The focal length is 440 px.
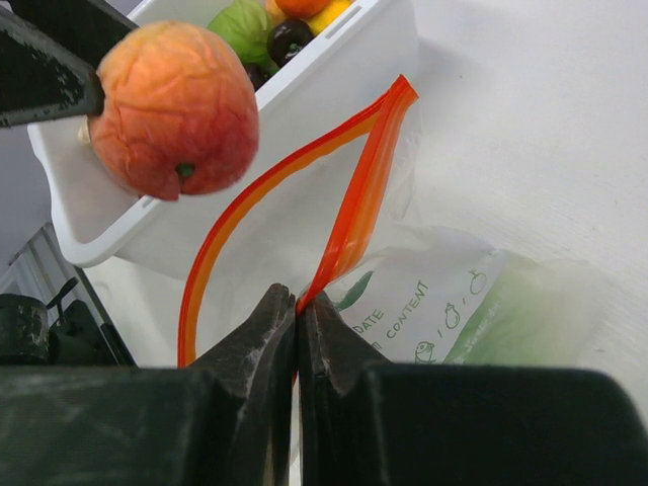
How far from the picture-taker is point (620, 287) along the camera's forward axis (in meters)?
0.335

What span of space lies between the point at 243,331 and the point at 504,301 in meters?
0.308

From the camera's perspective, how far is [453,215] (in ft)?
1.348

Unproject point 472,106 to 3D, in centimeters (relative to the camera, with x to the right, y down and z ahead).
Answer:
(15.1, -13.9, 45.0)

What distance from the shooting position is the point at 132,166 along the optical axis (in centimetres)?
13.9

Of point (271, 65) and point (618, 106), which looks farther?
point (271, 65)

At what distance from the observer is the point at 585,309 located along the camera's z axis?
1.107 ft

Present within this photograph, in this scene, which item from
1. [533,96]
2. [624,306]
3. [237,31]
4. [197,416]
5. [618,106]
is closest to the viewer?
[197,416]

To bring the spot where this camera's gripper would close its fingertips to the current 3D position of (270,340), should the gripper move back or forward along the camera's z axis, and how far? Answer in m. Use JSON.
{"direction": "back", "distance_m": 0.052}

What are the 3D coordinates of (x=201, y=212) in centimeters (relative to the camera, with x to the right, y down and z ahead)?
(-11.6, -2.9, 40.9)

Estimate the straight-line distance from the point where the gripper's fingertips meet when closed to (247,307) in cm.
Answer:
32.0

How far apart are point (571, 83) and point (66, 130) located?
1.846 feet

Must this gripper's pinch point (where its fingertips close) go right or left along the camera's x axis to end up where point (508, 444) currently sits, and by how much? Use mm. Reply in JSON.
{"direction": "right", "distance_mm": 23}

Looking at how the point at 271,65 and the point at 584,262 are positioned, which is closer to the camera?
the point at 584,262

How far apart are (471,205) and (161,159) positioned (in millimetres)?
330

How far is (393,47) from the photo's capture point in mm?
425

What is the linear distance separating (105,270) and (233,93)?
0.509 metres

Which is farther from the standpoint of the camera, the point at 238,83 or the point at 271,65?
the point at 271,65

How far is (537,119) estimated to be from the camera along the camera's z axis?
41.7 cm

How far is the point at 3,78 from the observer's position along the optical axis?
0.453 feet

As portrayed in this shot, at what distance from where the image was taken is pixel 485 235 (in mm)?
391

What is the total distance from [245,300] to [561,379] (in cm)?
44.2

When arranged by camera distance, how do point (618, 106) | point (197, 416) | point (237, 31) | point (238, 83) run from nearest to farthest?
point (197, 416), point (238, 83), point (618, 106), point (237, 31)

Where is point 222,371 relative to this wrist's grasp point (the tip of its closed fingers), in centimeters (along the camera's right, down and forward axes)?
(-0.9, 0.6, -7.0)

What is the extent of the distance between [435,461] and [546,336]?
35.2cm

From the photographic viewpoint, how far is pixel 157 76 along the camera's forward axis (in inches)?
5.21

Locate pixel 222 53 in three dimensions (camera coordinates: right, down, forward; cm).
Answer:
(-3.5, -6.5, 14.6)
